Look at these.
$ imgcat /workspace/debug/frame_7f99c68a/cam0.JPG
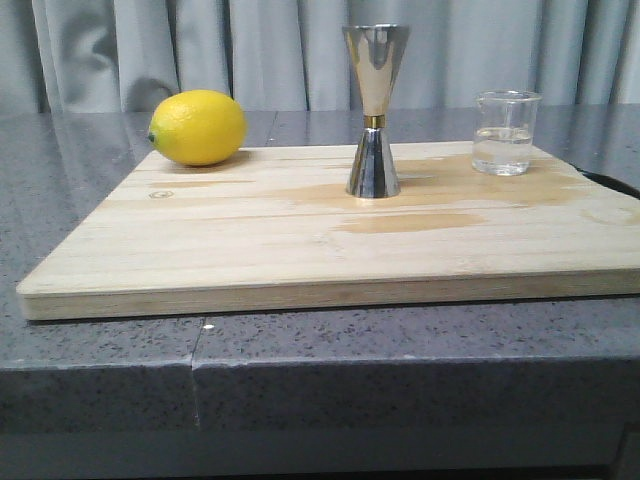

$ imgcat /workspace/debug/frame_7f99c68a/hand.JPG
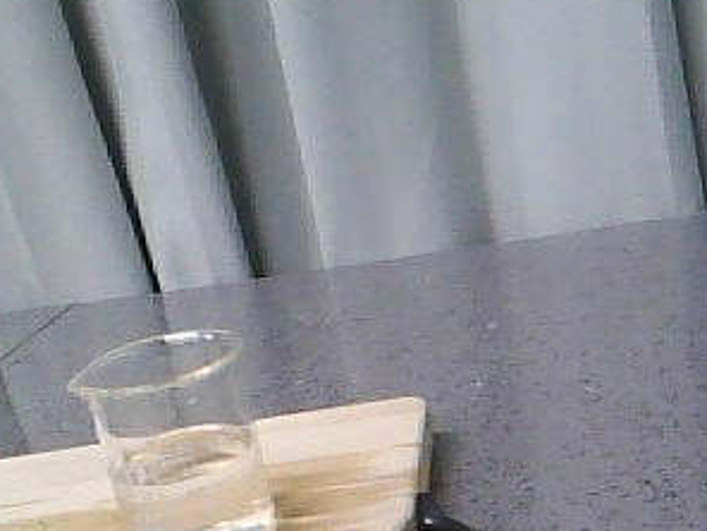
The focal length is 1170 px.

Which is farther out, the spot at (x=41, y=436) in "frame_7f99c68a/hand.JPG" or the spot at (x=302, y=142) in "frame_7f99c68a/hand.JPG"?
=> the spot at (x=302, y=142) in "frame_7f99c68a/hand.JPG"
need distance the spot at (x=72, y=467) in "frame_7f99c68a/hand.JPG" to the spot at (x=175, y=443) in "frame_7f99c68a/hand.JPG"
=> about 131 millimetres
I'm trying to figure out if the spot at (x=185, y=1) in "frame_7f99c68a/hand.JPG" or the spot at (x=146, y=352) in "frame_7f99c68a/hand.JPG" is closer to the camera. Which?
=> the spot at (x=146, y=352) in "frame_7f99c68a/hand.JPG"
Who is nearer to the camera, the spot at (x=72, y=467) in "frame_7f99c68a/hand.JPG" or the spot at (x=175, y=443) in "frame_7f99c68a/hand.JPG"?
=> the spot at (x=175, y=443) in "frame_7f99c68a/hand.JPG"
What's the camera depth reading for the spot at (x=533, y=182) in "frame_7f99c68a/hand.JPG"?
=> about 751 millimetres
